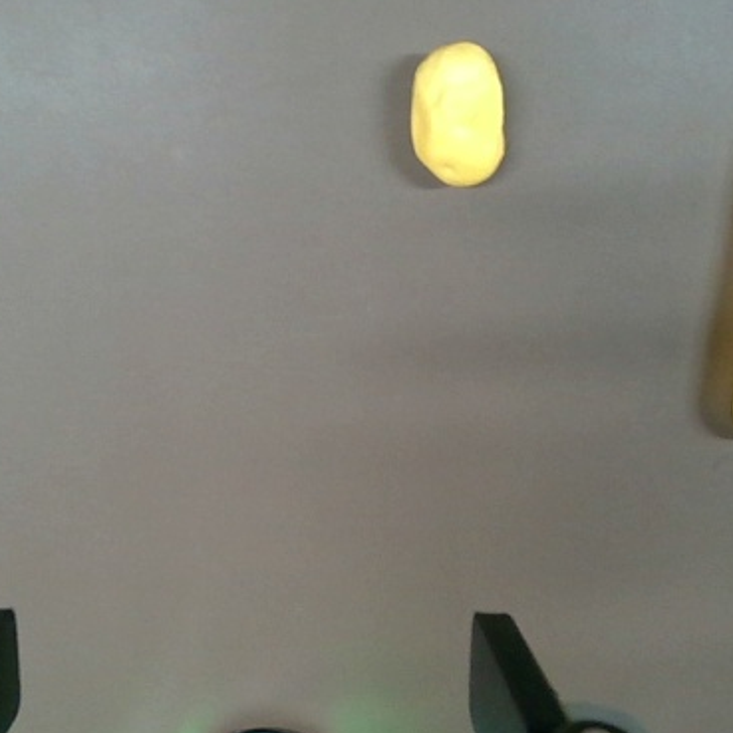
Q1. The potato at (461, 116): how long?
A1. about 9.1cm

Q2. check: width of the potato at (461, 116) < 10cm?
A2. yes

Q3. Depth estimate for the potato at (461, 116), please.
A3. about 49.1cm

